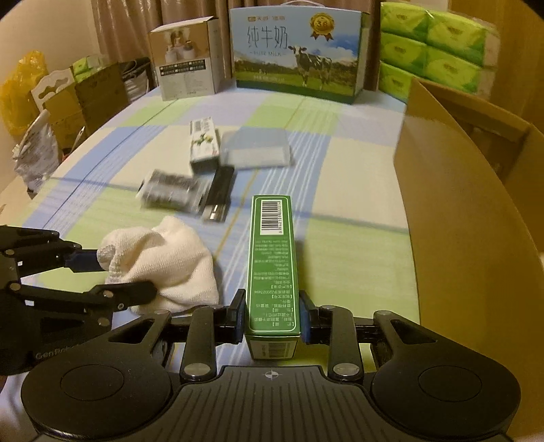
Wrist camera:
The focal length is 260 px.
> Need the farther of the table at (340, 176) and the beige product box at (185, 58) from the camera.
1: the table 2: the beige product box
2
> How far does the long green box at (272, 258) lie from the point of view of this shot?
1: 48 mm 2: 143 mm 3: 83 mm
2
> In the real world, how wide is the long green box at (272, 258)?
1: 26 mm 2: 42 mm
1
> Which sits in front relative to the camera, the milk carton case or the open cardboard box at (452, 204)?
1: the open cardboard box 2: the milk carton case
1
